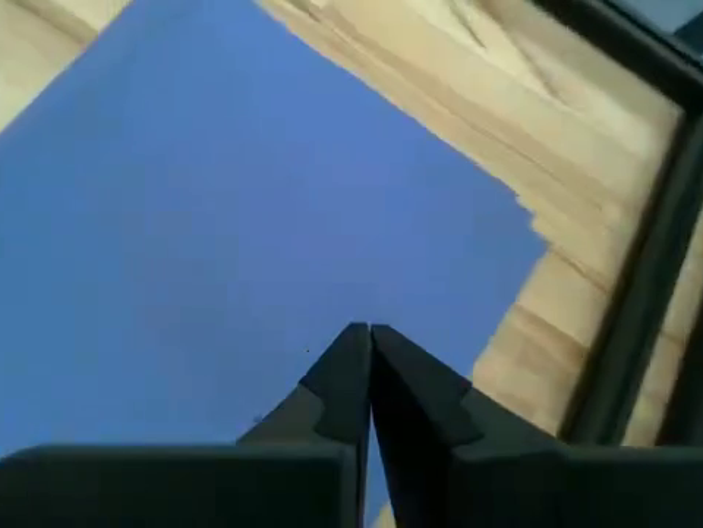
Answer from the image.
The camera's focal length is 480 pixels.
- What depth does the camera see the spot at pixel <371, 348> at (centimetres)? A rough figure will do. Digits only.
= 9
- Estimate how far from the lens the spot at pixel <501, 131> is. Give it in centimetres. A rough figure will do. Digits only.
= 28
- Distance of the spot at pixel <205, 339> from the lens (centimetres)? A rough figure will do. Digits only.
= 22
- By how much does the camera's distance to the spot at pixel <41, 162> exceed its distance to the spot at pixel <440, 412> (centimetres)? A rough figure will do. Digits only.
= 15
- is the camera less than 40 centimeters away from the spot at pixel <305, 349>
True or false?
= True
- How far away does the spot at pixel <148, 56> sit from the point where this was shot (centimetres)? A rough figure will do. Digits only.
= 24
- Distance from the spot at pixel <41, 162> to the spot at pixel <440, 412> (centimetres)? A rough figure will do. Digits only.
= 23
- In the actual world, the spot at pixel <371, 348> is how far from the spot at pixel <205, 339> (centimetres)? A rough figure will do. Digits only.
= 15
